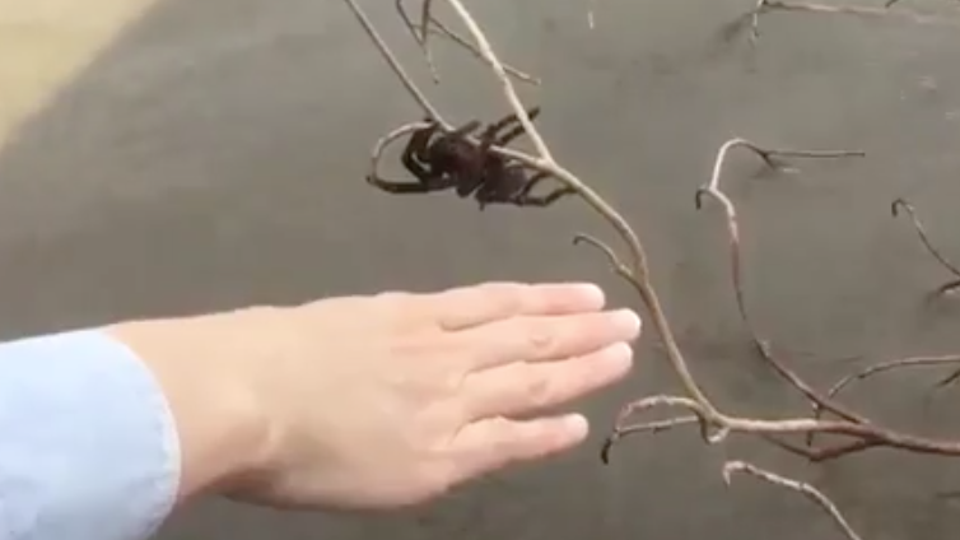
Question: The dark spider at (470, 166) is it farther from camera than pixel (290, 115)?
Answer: No.

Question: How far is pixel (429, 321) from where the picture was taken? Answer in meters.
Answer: 1.100

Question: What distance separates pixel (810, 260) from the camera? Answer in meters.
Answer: 1.252

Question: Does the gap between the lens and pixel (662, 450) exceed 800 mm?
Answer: Yes.

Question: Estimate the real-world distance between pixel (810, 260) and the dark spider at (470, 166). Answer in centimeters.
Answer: 24.8

